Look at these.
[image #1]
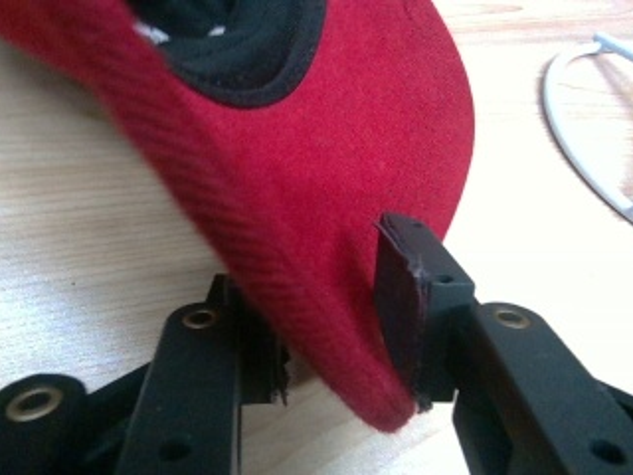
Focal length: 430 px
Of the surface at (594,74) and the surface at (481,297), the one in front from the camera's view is the surface at (481,297).
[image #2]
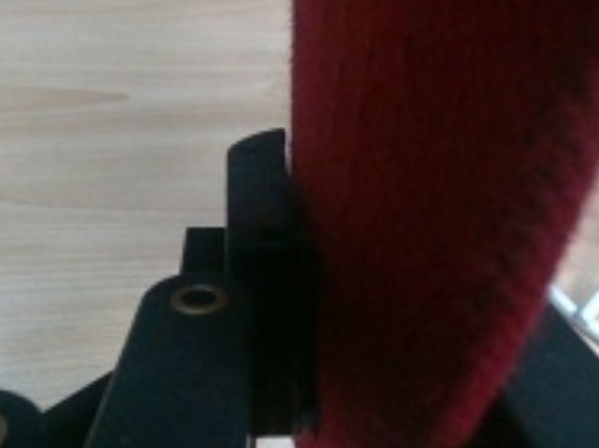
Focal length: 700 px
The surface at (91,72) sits 28.2 centimetres from the camera.
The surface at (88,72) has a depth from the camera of 28.2 centimetres.
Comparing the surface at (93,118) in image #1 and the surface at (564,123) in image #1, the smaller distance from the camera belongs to the surface at (93,118) in image #1.
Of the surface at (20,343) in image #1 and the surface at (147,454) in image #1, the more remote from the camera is the surface at (20,343) in image #1.
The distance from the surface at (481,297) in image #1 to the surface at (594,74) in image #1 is 15.9 centimetres.
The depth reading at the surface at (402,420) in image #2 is 7.2 centimetres.
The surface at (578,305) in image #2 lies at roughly 26.8 centimetres from the camera.
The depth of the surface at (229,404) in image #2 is 6.0 centimetres.
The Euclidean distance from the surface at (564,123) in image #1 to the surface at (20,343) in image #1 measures 22.3 centimetres.
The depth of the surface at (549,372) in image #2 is 6.8 centimetres.
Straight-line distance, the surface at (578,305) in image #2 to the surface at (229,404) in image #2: 23.5 centimetres.
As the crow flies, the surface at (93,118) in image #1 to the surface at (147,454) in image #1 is 13.8 centimetres.
